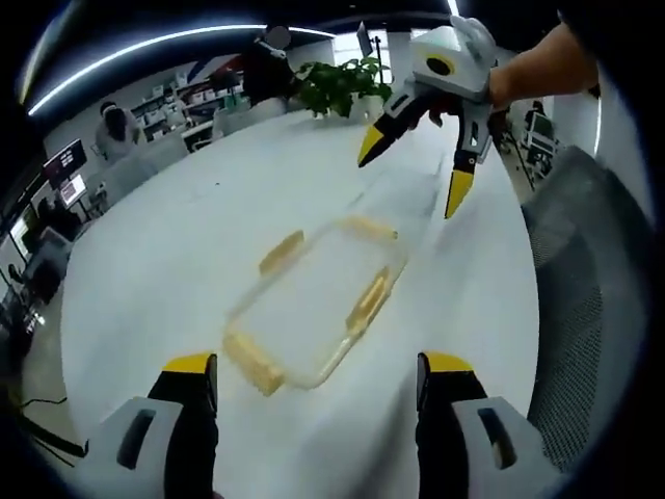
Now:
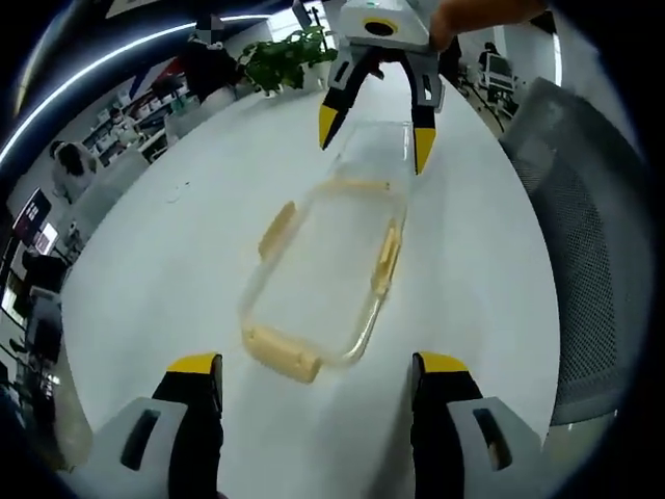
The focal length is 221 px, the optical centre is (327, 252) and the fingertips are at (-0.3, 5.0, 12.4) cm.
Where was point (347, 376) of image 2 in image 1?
[303, 399]
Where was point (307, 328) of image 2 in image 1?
[281, 346]
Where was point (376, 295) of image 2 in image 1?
[349, 335]
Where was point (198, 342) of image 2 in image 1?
[185, 334]
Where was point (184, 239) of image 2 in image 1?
[199, 237]
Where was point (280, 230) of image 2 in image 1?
[283, 254]
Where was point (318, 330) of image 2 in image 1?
[290, 351]
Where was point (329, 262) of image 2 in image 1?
[318, 294]
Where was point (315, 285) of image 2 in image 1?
[299, 311]
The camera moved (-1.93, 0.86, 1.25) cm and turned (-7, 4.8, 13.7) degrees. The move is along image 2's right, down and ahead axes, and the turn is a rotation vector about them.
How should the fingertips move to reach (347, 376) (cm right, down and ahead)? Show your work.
In image 1: (303, 399)
Lens distortion: large, but it has little effect on this depth
Without the rotation = (303, 399) rotated by (7, -4.8, -13.7) degrees = (317, 367)
Disparity in x = 317 − 347 = -30 px
Pixels from centre = 317 − 327 = -10 px
Depth = (focal length × move right − pixels from centre × move ahead) ÷ disparity = (221 × (-1.93) − (-10) × 1.25) ÷ (-30) = (-426.53 − (-12.5)) ÷ (-30) = -414.03 ÷ (-30) = 13.8 cm
Right of the camera ≈ 1.4 cm
Down from the camera ≈ 8.8 cm
From the fingertips = (right, down, depth) − fingertips = (1.4, 8.8, 13.8) − (-0.3, 5.0, 12.4) = (1.7, 3.8, 1.4) cm
Between the fingers? no
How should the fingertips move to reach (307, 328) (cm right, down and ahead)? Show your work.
In image 1: (281, 346)
Lens distortion: small
Without the rotation = (281, 346) rotated by (7, -4.8, -13.7) degrees = (284, 327)
Disparity in x = 284 − 307 = -23 px
Pixels from centre = 284 − 327 = -43 px
Depth = (focal length × move right − pixels from centre × move ahead) ÷ disparity = (221 × (-1.93) − (-43) × 1.25) ÷ (-23) = (-426.53 − (-53.75)) ÷ (-23) = -372.78 ÷ (-23) = 16.2 cm
Right of the camera ≈ -1.5 cm
Down from the camera ≈ 5.8 cm
From the fingertips = (right, down, depth) − fingertips = (-1.5, 5.8, 16.2) − (-0.3, 5.0, 12.4) = (-1.2, 0.8, 3.8) cm
Between the fingers? no
